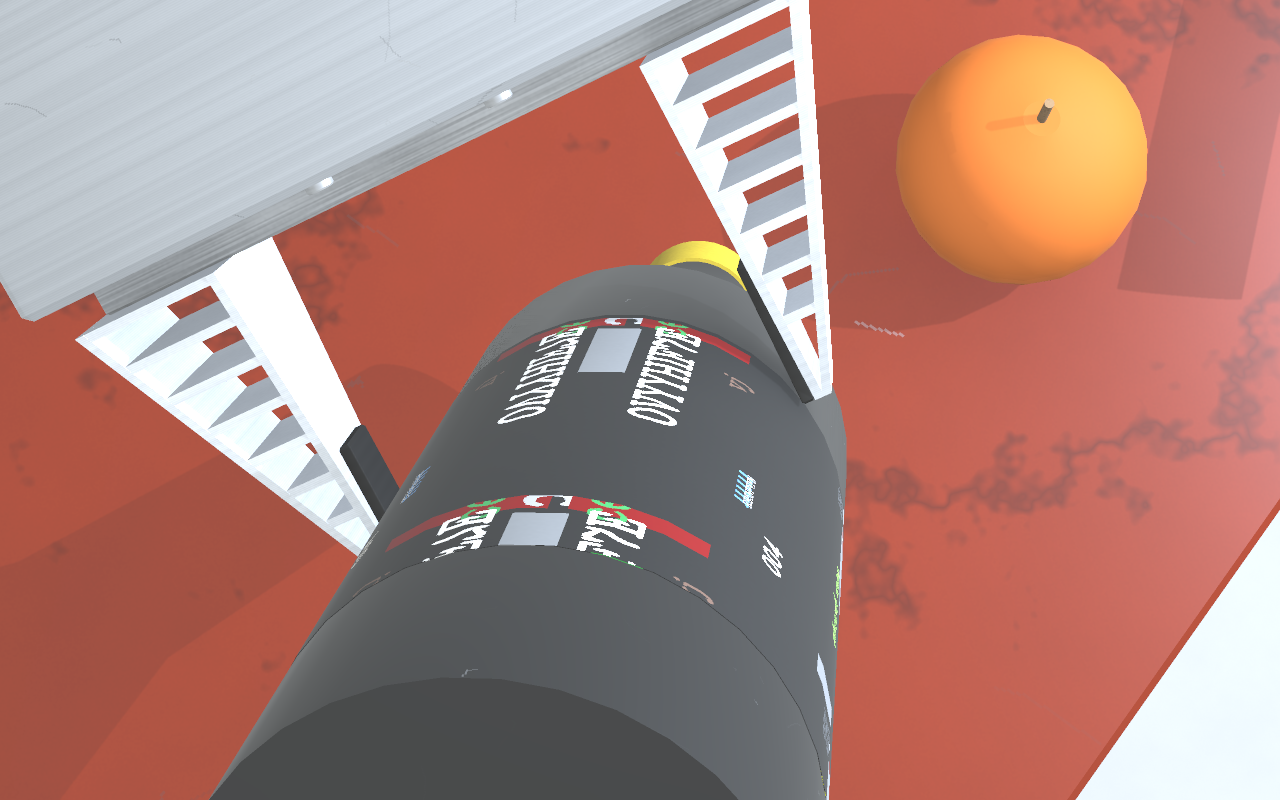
* **camera range to the bottle near (589, 572):** 275 millimetres
* **pixel (189, 404) range from camera:** 390 millimetres
* **direct distance the bottle near (589, 572)–pixel (1098, 198):** 315 millimetres
* **pixel (1176, 270) distance from lens:** 606 millimetres
* **distance camera to pixel (643, 493):** 304 millimetres
